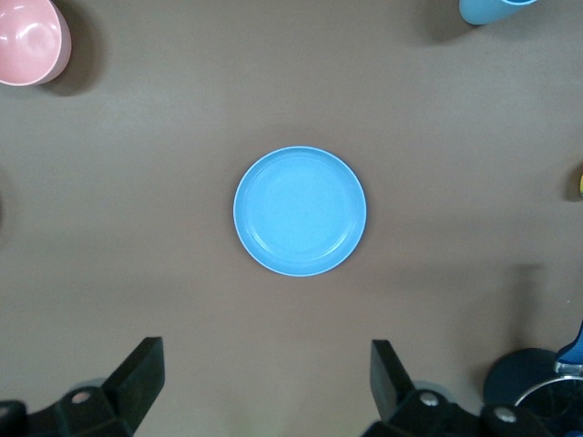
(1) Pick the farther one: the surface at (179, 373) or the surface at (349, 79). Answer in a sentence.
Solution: The surface at (179, 373) is farther.
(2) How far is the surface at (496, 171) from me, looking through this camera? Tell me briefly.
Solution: Roughly 52.5 cm from the viewpoint.
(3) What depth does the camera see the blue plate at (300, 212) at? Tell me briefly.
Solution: Around 54.2 cm.
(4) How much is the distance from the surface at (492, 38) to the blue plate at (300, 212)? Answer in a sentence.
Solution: It comes to 36.6 cm.
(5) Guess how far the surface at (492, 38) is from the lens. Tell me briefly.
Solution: Maybe 48.9 cm.
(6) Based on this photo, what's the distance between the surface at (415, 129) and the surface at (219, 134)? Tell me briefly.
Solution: About 29.0 cm, straight-line.
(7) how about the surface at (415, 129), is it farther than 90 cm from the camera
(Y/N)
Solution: N
